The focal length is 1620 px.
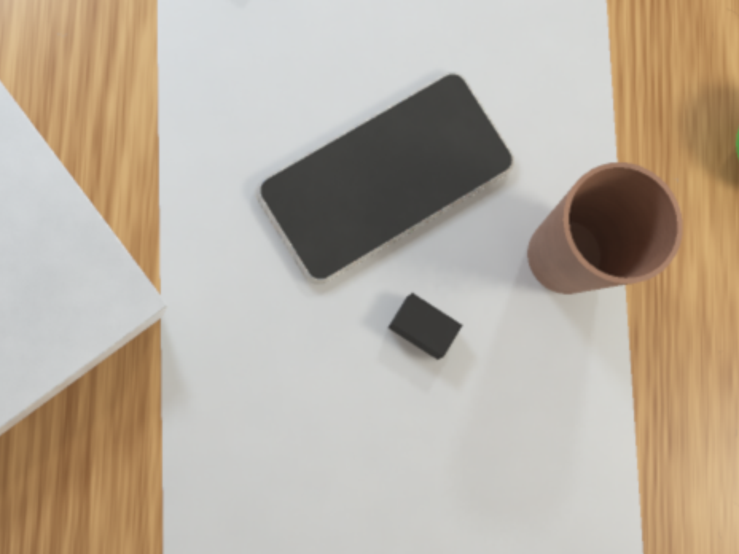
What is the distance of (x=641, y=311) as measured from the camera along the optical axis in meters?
1.01

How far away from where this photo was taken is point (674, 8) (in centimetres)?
105.4

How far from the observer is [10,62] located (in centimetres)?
96.3

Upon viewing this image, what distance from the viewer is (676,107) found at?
1.04m

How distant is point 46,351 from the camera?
0.90 meters

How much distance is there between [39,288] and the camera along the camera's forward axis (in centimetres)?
90.0

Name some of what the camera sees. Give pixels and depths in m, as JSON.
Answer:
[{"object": "phone", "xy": [384, 177], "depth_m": 0.988}]

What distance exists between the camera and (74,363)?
2.943 feet
